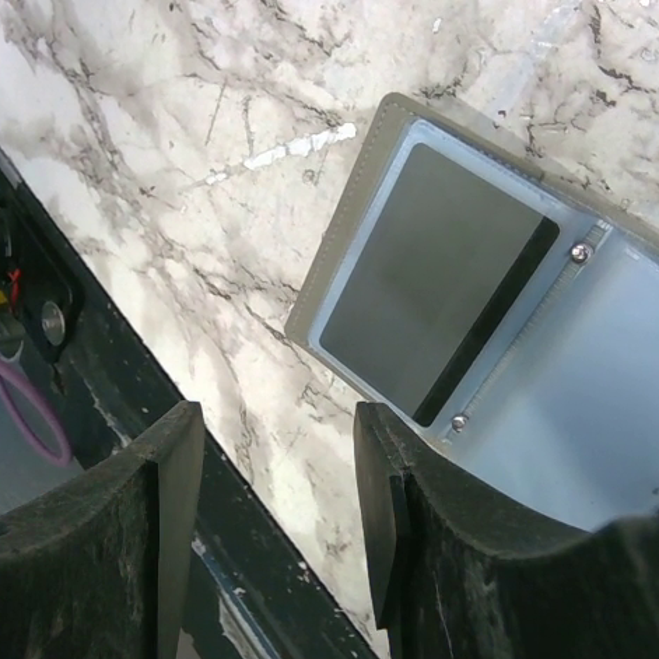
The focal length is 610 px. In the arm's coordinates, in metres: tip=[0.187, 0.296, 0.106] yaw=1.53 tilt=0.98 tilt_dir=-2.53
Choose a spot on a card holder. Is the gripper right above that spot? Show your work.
Card holder: pixel (606, 375)
Going straight down, the gripper lands at: (441, 363)
Gap right in the image: about 0.054 m
Gap up in the image: about 0.003 m
Image right, in the arm's axes = (cos(yaw), sin(yaw)) = (cos(1.53), sin(1.53)) = (0.041, 0.999)
Image up, in the arm's axes = (-sin(yaw), cos(yaw)) = (-0.999, 0.041)
Move = gap right * image right + gap up * image up = 0.054 * (0.041, 0.999) + 0.003 * (-0.999, 0.041) = (-0.001, 0.054) m
Target = tip + move = (0.187, 0.296) + (-0.001, 0.054) = (0.186, 0.350) m
Length of the move = sqrt((-0.001)^2 + 0.054^2) = 0.054 m
Lined up (within 0.02 m)? 0.054 >= 0.02, so no
